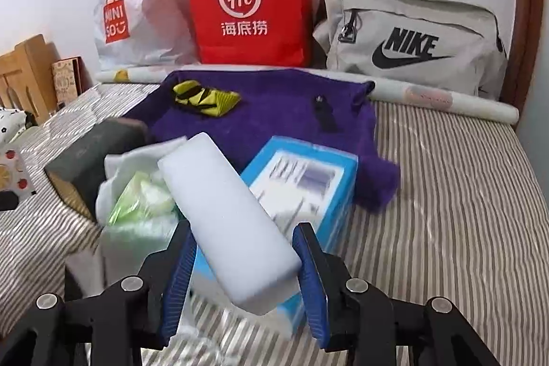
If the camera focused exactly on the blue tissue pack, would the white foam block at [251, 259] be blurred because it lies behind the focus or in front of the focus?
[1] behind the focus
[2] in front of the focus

[2] in front of the focus

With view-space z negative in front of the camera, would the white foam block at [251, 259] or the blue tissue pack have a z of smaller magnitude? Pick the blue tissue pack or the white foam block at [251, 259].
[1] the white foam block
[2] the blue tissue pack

[1] the white foam block

